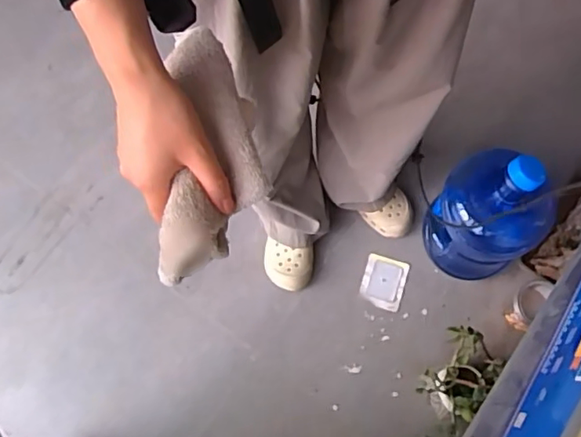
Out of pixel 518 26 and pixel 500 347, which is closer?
pixel 500 347

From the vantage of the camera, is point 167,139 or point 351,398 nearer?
point 167,139

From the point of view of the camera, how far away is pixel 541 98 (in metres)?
1.315

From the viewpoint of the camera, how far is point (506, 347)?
112.5cm

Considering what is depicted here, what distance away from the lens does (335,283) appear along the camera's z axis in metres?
1.154

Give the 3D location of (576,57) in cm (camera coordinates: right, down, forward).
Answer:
(73.7, -41.4, 136.9)

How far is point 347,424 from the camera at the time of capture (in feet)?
3.533

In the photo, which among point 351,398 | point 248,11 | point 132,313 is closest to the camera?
point 248,11

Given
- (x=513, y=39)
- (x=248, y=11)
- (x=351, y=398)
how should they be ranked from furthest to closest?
(x=513, y=39) > (x=351, y=398) > (x=248, y=11)

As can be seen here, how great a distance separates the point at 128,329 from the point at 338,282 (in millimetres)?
459

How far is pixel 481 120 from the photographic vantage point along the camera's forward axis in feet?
4.246

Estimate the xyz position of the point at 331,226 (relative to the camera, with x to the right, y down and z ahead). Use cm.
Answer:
(9.0, 1.7, 119.3)

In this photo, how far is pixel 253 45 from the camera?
1.975ft

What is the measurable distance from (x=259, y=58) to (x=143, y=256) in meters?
0.744

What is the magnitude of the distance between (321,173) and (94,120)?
23.02 inches

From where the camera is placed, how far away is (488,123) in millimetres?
1291

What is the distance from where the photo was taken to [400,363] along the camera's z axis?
1116 mm

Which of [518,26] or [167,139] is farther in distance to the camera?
[518,26]

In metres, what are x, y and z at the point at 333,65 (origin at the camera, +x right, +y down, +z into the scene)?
(0.062, -0.219, 0.785)

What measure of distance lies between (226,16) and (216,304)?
71.7cm

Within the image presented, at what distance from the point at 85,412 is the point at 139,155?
0.892 meters

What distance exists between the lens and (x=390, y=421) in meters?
1.079

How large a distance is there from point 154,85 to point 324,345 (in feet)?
2.750
